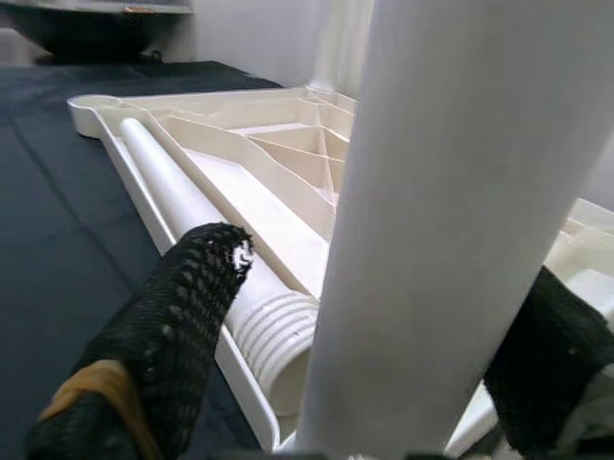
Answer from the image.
The distance from the camera to the upright white table leg at (x=451, y=191) comes out to 0.055 metres.
Measured in 3D, the distance from the upright white table leg at (x=451, y=191) to the spot at pixel (x=165, y=64) is 0.861 metres.
Looking through the camera, the spot at pixel (x=436, y=346) is about 0.065 metres away.
In this image, the depth of the spot at pixel (x=329, y=388) is roughly 0.082 metres.
The actual distance between the spot at pixel (x=384, y=212) and the spot at pixel (x=58, y=141) is close to 0.446 metres.
